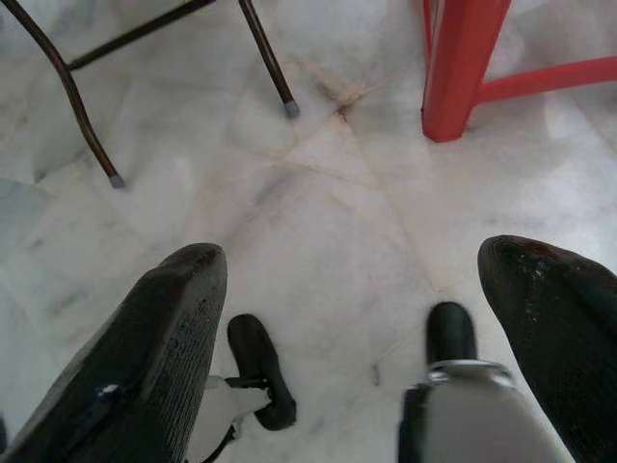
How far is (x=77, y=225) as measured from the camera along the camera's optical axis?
0.838m

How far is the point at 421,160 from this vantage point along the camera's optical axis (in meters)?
0.639

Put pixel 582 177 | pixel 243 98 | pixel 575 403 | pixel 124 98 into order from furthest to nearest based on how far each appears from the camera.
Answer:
pixel 124 98 > pixel 243 98 > pixel 582 177 > pixel 575 403

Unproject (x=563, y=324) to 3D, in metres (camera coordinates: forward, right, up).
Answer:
(0.069, 0.046, -0.016)

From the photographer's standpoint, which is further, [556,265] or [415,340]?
[415,340]

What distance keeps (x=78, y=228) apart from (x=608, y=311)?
94.7 centimetres

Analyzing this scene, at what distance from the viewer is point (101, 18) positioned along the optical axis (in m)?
0.905

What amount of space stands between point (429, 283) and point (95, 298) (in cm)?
65.0

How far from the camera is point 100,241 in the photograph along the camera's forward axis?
0.808 m

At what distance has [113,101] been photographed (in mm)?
868

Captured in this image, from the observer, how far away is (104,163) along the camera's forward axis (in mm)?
774

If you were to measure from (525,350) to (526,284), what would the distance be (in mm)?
15

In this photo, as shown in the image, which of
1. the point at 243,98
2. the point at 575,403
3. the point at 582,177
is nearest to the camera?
the point at 575,403

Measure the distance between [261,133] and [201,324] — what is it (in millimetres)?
686

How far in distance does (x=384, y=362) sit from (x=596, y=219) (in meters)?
0.377

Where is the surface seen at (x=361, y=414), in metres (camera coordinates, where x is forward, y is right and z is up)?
(0.602, 0.081, -0.280)

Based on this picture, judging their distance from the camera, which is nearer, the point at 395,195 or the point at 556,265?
the point at 556,265

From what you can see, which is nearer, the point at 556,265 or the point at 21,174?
the point at 556,265

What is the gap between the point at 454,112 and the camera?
548 millimetres

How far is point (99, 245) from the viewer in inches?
31.77

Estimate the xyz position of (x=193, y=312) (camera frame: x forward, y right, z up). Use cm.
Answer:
(7.5, -2.2, -1.5)

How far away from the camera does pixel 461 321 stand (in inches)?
22.56

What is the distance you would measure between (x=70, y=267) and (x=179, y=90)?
1.456 ft
